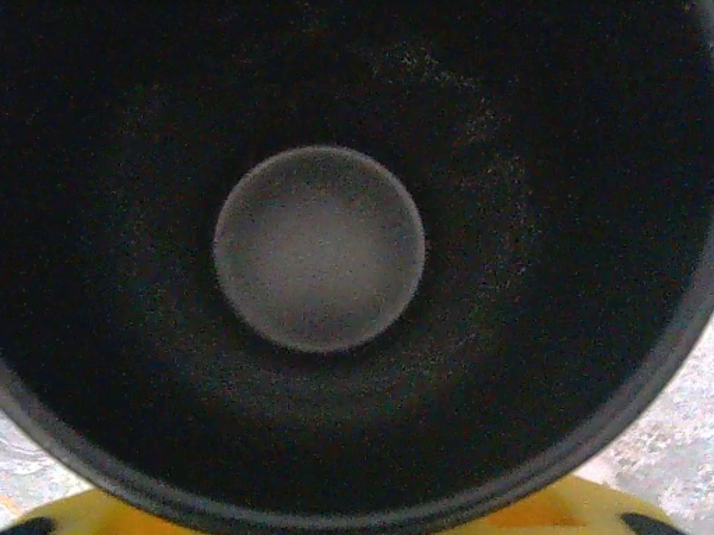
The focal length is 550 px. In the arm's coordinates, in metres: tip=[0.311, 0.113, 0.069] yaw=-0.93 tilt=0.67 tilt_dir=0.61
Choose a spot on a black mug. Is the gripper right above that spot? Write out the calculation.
Black mug: at (322, 225)
Spot straight below the gripper: (337, 459)
Offset right in the picture ≈ -0.002 m
Offset up in the picture ≈ 0.053 m
Picture right, in the arm's axes = (cos(yaw), sin(yaw)) = (cos(-0.93), sin(-0.93)) = (0.598, -0.802)
Picture up, in the arm's axes = (-sin(yaw), cos(yaw)) = (0.802, 0.598)
Move = offset right × picture right + offset up × picture up = -0.002 × (0.598, -0.802) + 0.053 × (0.802, 0.598) = (0.041, 0.033) m
Goal = tip + move = (0.311, 0.113) + (0.041, 0.033) = (0.352, 0.146) m
Distance to move = √(0.041² + 0.033²) = 0.053 m
Lined up (within 0.02 m)? 0.053 ≥ 0.02, so no
